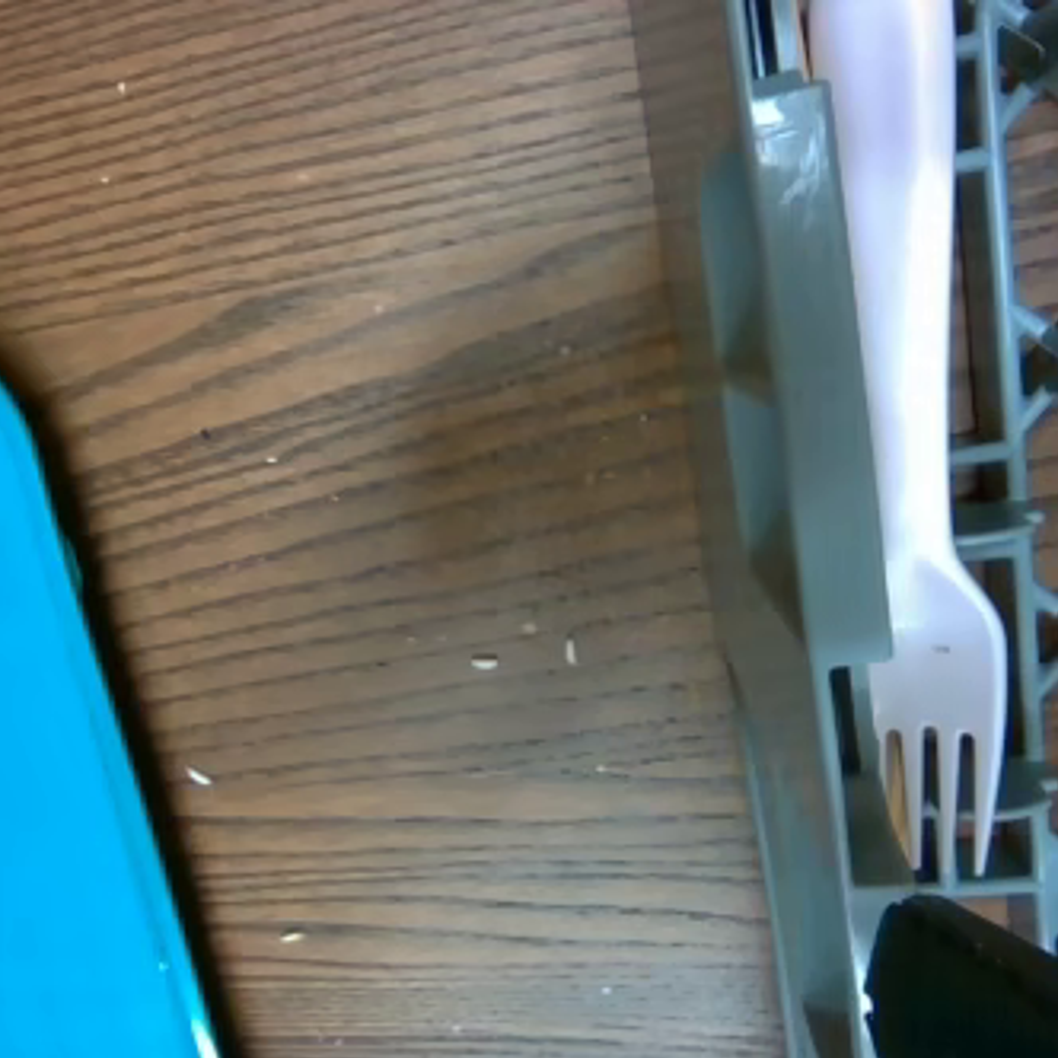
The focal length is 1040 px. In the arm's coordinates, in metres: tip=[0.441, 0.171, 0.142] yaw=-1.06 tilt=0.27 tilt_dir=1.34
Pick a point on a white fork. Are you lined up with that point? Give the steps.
White fork: at (887, 173)
Where the gripper would land: (517, 568)
Error right in the picture ≈ 0.061 m
Error up in the picture ≈ 0.080 m
Picture right, in the arm's axes = (cos(yaw), sin(yaw)) = (cos(-1.06), sin(-1.06)) = (0.489, -0.872)
Picture up, in the arm's axes = (-sin(yaw), cos(yaw)) = (0.872, 0.489)
Move = error right × picture right + error up × picture up = 0.061 × (0.489, -0.872) + 0.080 × (0.872, 0.489) = (0.100, -0.014) m
New position = tip + move = (0.441, 0.171) + (0.100, -0.014) = (0.541, 0.157) m
Length of the move = √(0.100² + (-0.014)²) = 0.101 m
Lined up (within 0.02 m)? 0.101 ≥ 0.02, so no
